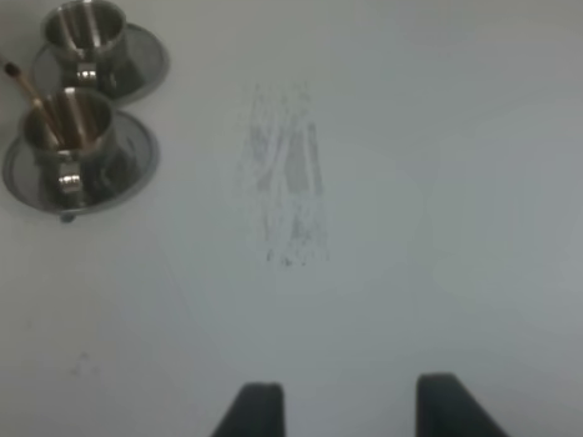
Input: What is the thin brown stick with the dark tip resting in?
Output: It is resting in a metal cup.
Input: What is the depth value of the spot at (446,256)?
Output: ~447mm.
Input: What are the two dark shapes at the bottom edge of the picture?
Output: They look like the tips of the gripper's fingers.
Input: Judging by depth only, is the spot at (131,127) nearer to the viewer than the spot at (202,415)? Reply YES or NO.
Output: NO.
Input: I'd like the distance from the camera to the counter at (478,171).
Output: ~492mm.
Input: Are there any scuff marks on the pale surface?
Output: Yes, there are grey scuff marks on the pale surface.
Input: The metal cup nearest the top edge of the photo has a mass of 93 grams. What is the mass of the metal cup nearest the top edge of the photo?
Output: Its mass is 93 grams.
